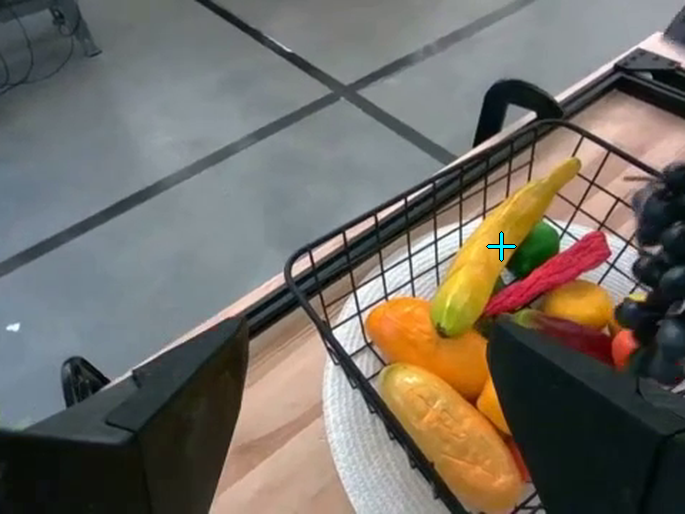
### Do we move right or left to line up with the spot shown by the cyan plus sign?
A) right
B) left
A

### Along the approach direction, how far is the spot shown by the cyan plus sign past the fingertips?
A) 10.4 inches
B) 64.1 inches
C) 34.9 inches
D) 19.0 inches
A

